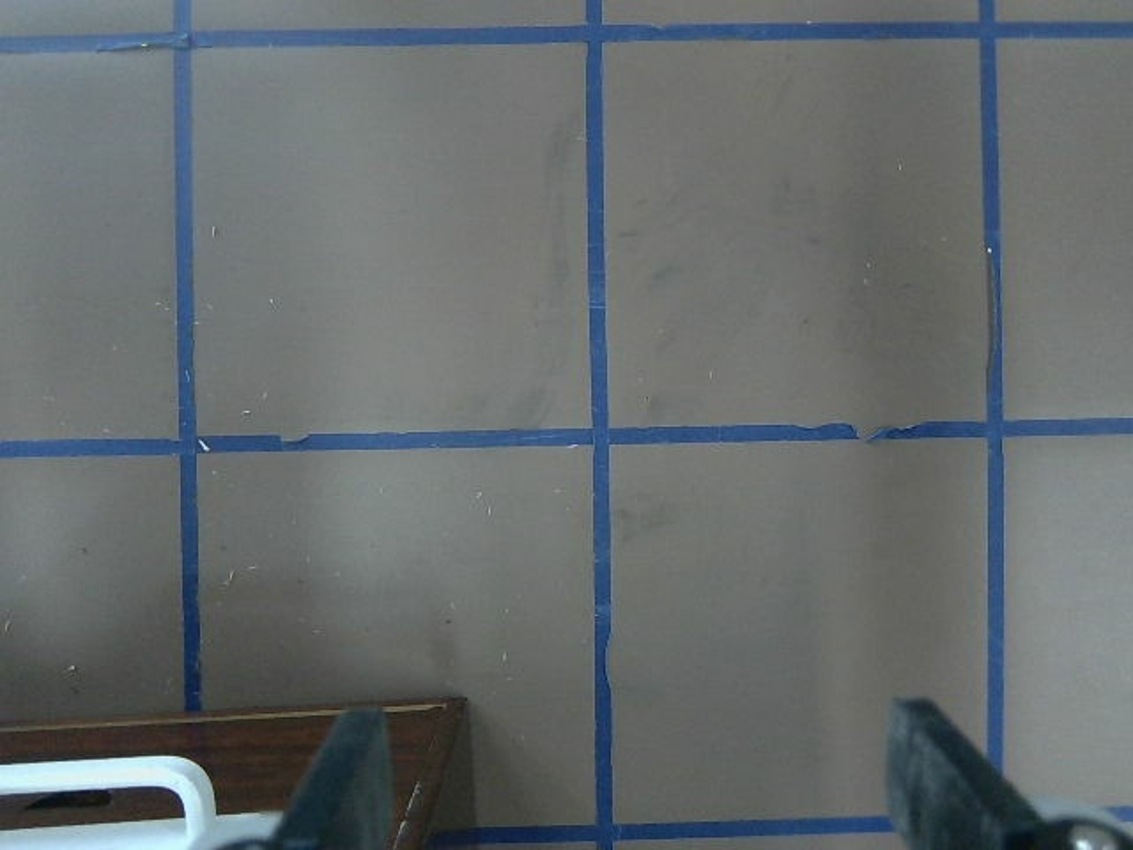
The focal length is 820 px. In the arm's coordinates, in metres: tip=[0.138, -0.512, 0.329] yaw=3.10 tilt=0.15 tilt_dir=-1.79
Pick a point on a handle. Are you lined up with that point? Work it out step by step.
Handle: pixel (179, 774)
Spot straight below the gripper: (581, 551)
Offset right in the picture ≈ -0.182 m
Offset up in the picture ≈ -0.081 m
Picture right, in the arm's axes = (cos(yaw), sin(yaw)) = (cos(3.10), sin(3.10)) = (-0.999, 0.042)
Picture up, in the arm's axes = (-sin(yaw), cos(yaw)) = (-0.042, -0.999)
Move = offset right × picture right + offset up × picture up = -0.182 × (-0.999, 0.042) + (-0.081) × (-0.042, -0.999) = (0.185, 0.073) m
New position = tip + move = (0.138, -0.512) + (0.185, 0.073) = (0.323, -0.439) m
Length of the move = √(0.185² + 0.073²) = 0.199 m
Lined up (within 0.02 m)? 0.199 ≥ 0.02, so no
